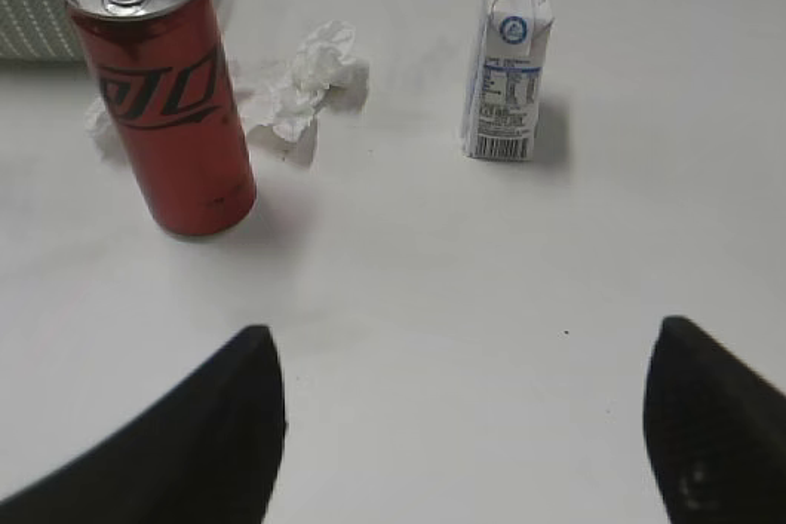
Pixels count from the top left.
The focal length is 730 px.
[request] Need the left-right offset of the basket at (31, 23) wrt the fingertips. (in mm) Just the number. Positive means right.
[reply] -243
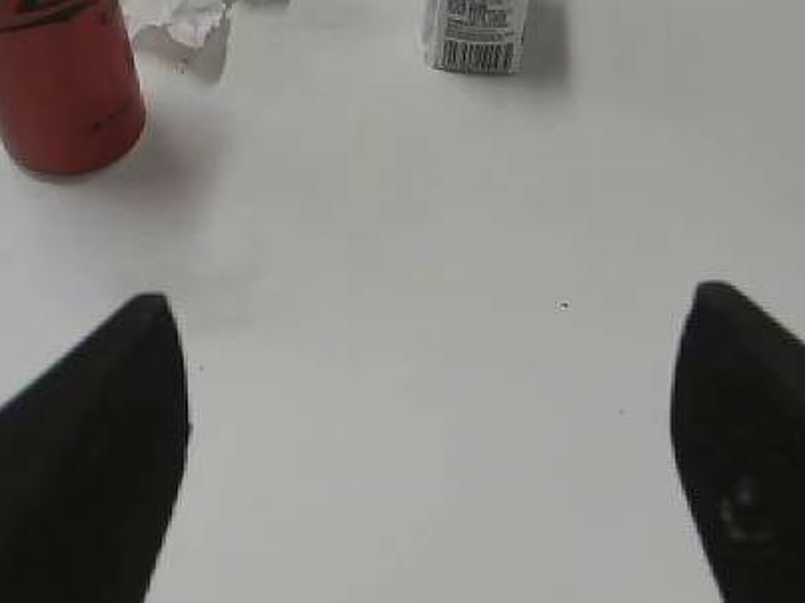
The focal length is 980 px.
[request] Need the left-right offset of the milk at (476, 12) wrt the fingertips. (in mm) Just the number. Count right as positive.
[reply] 21
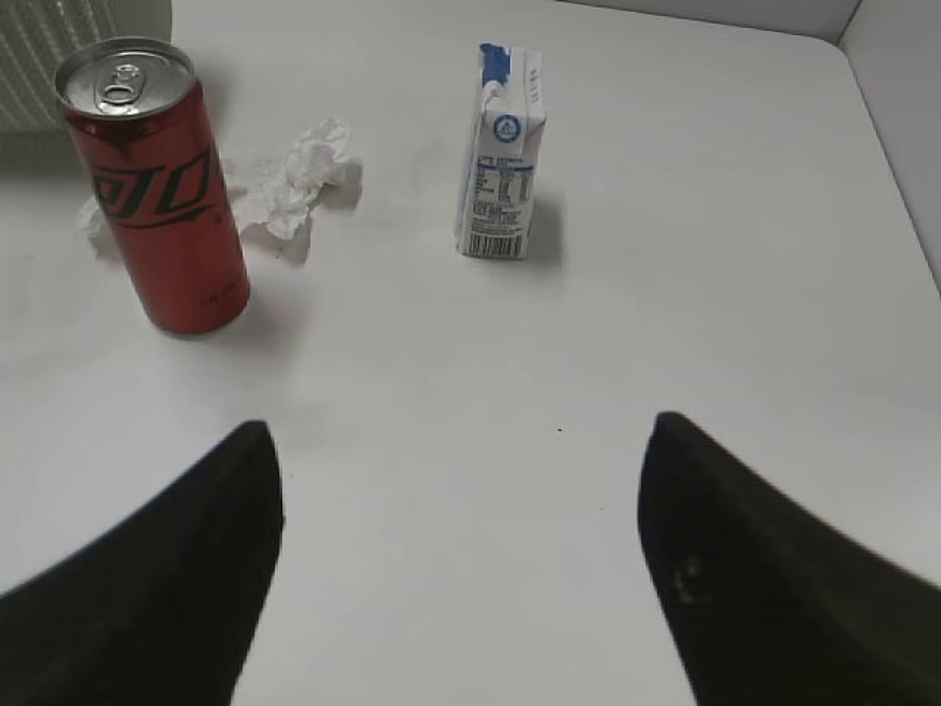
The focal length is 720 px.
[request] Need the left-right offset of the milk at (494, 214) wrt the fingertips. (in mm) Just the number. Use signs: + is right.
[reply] 21
